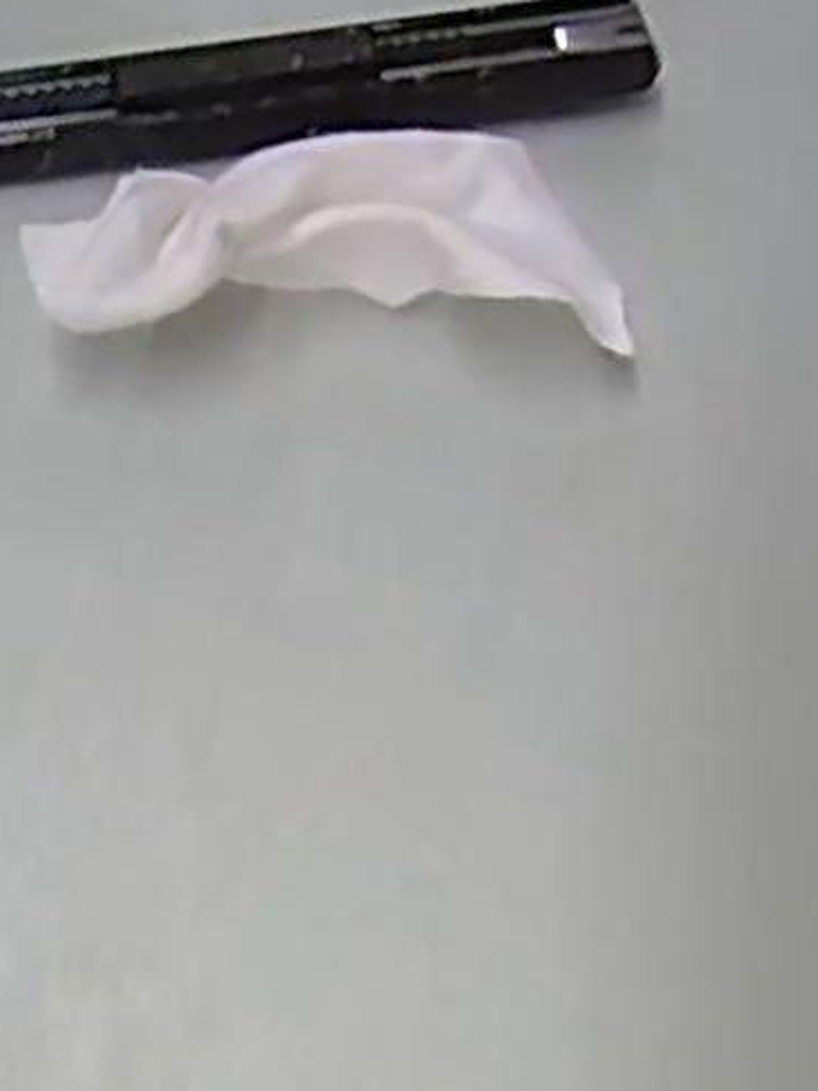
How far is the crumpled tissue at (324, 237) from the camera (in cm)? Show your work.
Opposite edges: (19, 233), (603, 260)
Real span ≈ 7.2 cm
Span in pixels = sqrt((603 - 19)^2 + (260 - 233)^2) = 585 px
Focal length ≈ 1700 px
Distance from the camera = focal length * real span / span in pixels = 1700 * 7.2 / 585 = 20.9 cm
